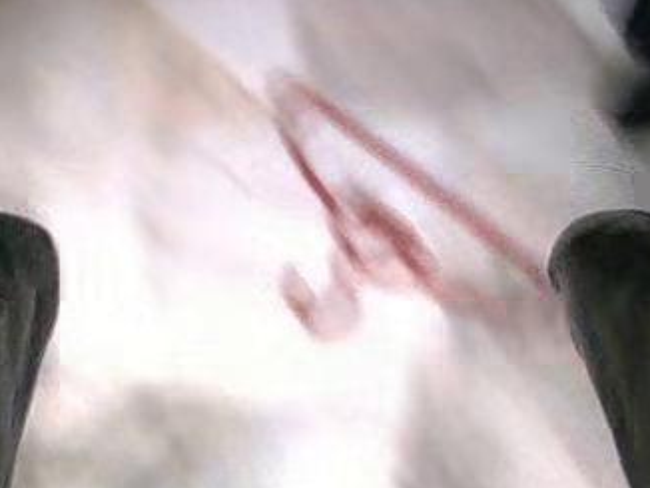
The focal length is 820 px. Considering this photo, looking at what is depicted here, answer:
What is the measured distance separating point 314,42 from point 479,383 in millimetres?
384

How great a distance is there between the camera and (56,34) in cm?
89.0

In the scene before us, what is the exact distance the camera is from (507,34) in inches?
32.99

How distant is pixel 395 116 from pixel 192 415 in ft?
1.160

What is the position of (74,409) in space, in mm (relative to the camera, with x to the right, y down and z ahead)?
(-240, 159, 769)

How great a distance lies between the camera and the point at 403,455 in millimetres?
718

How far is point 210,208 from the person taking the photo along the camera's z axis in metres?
0.812

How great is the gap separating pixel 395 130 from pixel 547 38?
182 mm

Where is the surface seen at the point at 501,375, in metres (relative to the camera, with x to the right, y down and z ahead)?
(0.152, 0.114, 0.728)

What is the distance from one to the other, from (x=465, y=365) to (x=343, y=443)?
127 millimetres

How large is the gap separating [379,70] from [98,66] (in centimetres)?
30.8

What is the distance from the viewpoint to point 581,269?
0.099 m

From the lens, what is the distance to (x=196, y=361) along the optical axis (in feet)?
2.519

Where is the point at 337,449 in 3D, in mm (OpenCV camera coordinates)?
(10, 180, 726)

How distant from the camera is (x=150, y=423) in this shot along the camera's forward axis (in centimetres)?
75.6

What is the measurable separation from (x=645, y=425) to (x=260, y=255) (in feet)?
2.323

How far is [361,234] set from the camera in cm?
78.8

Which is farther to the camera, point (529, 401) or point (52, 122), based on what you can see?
point (52, 122)

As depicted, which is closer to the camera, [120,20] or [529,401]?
[529,401]

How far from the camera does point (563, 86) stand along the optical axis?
823 mm
